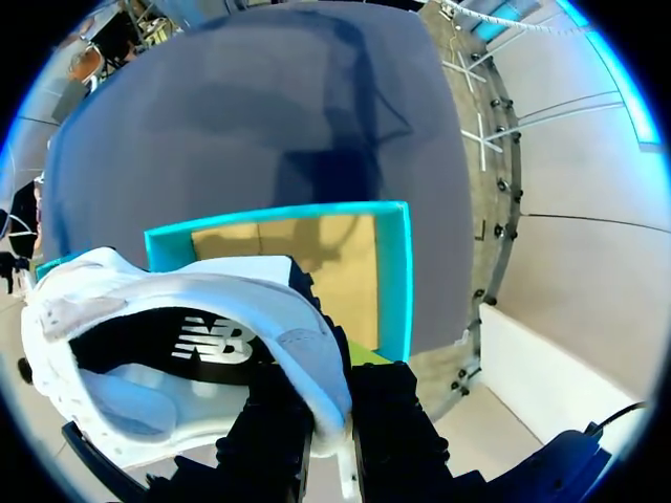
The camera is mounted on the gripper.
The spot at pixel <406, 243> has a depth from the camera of 0.273 meters.
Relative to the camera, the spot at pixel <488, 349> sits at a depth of 1.198 meters.
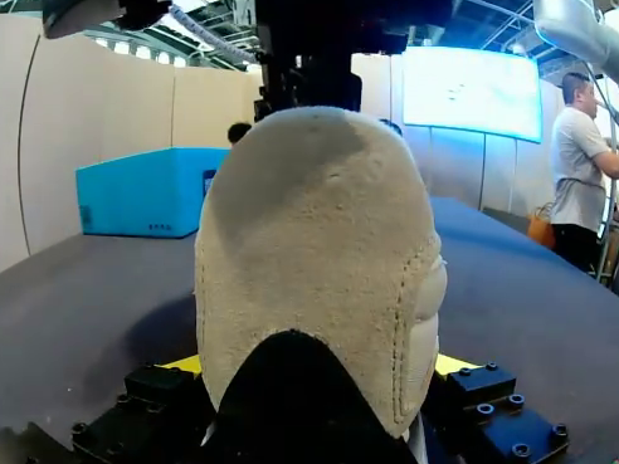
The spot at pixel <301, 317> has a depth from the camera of 0.074 meters.
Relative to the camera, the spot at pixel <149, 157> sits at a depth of 0.349 meters.
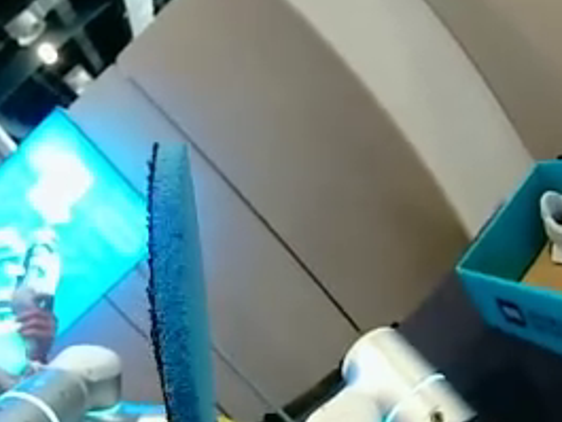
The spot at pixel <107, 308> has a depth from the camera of 1.981 meters.
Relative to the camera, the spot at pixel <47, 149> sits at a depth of 1.475 meters.
